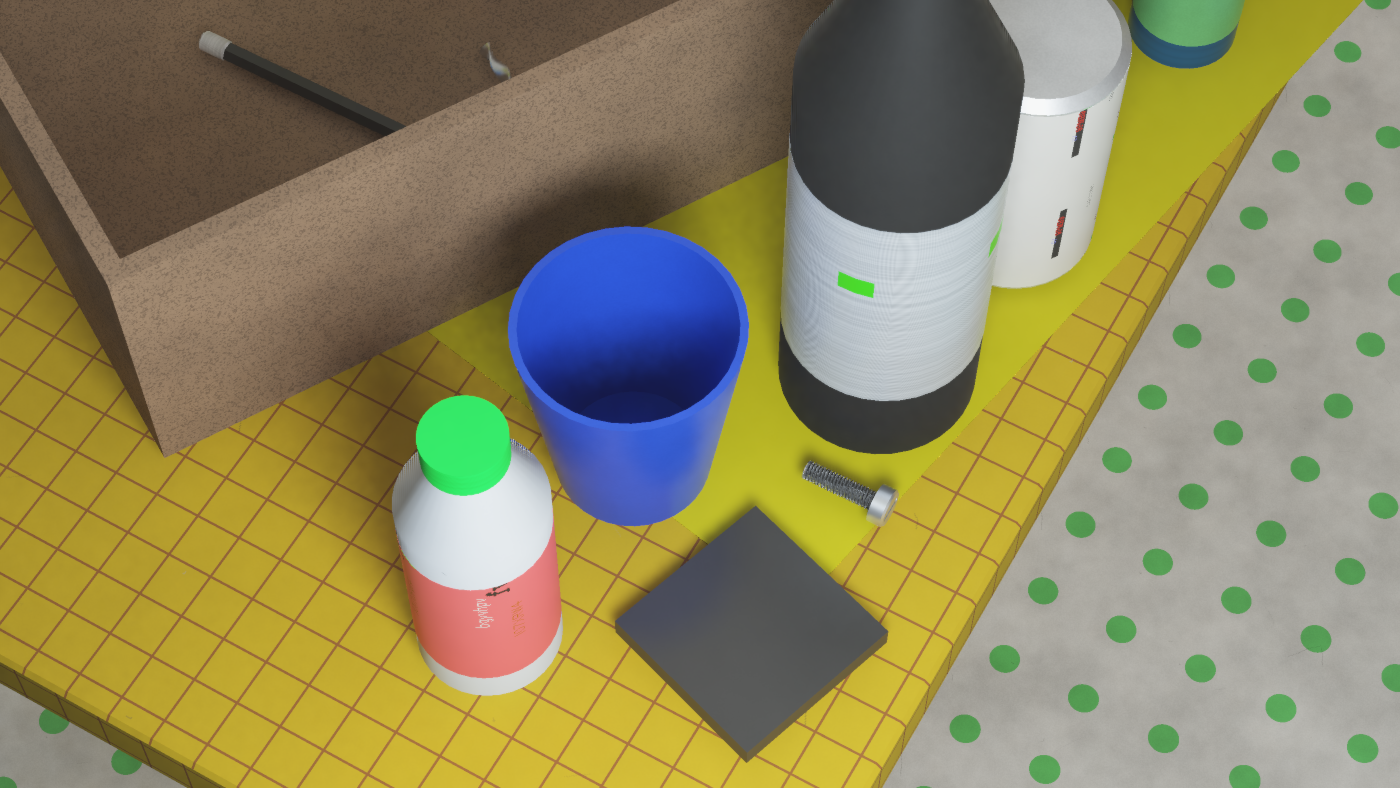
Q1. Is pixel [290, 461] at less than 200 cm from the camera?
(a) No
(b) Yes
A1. b

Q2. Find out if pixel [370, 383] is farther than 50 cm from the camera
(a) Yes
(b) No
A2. a

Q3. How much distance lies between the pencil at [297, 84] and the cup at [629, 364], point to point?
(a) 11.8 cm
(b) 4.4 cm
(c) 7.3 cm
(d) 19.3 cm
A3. d

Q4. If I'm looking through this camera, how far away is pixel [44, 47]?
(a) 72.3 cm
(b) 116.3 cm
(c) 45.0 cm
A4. b

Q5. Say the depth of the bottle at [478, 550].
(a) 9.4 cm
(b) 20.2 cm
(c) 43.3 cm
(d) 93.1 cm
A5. d

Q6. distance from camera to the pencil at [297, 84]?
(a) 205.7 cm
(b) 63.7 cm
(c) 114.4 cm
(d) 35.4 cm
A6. c

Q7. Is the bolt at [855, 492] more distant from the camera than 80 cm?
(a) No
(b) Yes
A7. b

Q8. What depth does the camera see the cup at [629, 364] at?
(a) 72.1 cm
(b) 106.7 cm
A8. b

